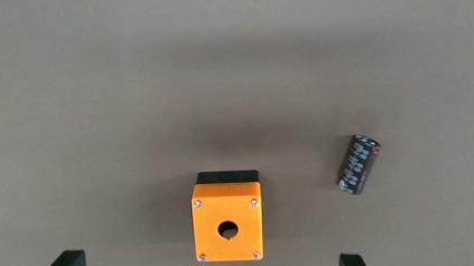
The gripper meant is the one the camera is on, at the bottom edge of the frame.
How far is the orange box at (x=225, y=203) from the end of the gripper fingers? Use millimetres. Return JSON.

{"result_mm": 284}

